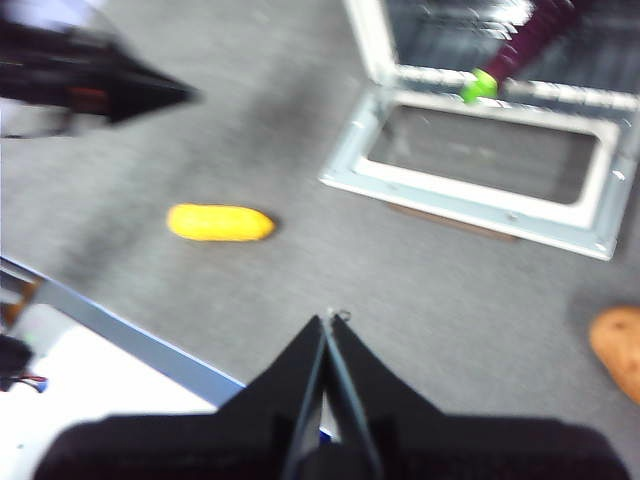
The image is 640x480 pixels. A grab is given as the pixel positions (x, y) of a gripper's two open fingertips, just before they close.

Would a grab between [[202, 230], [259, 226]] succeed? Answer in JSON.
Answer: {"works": false, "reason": "too_narrow"}

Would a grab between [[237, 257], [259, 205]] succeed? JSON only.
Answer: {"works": true}

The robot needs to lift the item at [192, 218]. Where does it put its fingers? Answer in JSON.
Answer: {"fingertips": [[225, 199], [228, 260]]}

